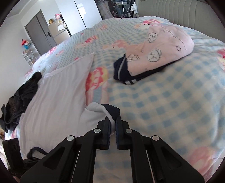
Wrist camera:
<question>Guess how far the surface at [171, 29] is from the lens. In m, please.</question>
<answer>about 0.143 meters</answer>
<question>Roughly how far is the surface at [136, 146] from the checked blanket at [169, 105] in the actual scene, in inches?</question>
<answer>about 4.4 inches</answer>
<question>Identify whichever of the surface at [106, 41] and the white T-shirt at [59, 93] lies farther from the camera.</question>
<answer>the surface at [106, 41]</answer>
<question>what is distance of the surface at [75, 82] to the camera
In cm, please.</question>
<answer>about 30.1 centimeters</answer>
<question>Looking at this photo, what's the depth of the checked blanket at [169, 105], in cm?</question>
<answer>about 13.0 centimeters</answer>
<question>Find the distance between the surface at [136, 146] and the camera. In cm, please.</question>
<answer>about 5.8 centimeters</answer>
